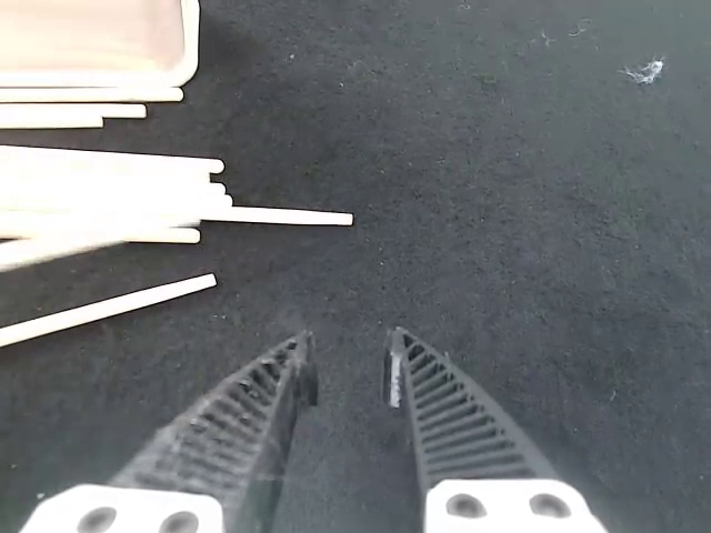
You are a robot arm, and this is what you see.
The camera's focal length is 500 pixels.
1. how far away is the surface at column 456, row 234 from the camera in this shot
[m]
Approx. 0.234 m.
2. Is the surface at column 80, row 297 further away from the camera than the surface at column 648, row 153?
No.
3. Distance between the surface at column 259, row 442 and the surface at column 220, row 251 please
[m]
Approx. 0.129 m.
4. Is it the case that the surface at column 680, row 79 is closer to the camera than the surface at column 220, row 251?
No.
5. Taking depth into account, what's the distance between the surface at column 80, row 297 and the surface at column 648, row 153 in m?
Approx. 0.283 m.
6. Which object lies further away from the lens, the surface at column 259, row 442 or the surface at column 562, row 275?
The surface at column 562, row 275.
